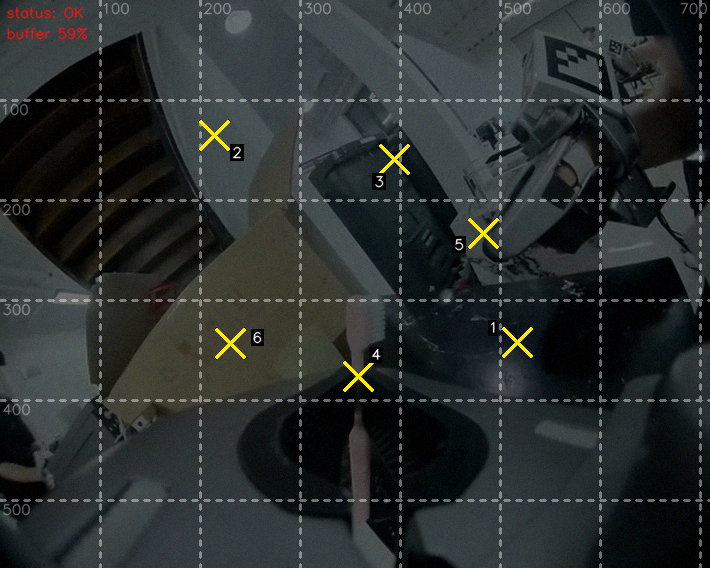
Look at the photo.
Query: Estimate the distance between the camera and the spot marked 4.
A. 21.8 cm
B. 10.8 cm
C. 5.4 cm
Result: B
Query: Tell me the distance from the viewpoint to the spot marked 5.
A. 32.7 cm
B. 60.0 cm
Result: B
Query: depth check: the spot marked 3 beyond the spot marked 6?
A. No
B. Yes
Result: B
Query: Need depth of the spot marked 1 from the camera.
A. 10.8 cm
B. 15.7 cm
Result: B
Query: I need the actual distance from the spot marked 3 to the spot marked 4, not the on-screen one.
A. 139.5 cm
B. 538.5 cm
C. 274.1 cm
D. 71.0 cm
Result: A
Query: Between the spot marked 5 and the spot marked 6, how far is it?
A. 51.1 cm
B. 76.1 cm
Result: B
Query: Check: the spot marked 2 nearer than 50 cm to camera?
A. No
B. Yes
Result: A
